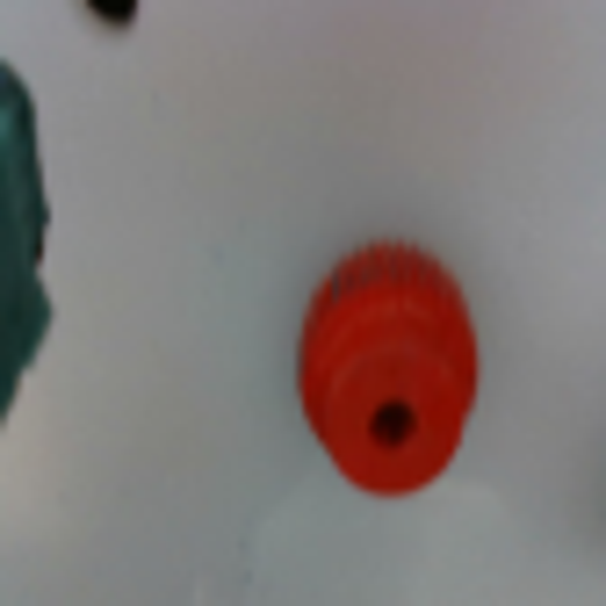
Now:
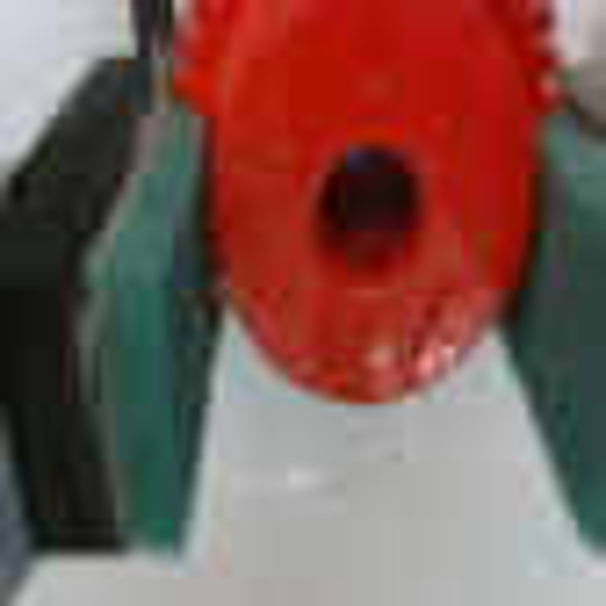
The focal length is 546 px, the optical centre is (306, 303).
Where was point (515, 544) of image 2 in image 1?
out of view
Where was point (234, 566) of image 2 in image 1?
out of view
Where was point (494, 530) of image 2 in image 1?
out of view
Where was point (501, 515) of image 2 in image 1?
out of view
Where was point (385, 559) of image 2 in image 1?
out of view
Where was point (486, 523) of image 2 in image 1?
out of view
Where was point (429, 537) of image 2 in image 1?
out of view
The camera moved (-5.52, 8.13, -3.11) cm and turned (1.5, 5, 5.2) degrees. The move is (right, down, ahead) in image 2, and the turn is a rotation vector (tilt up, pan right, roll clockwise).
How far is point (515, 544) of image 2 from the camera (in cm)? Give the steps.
In image 1: out of view, so can't triangulate
Depth ~ 40.4 cm
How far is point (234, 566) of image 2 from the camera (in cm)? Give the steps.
In image 1: out of view, so can't triangulate
Depth ~ 41.3 cm
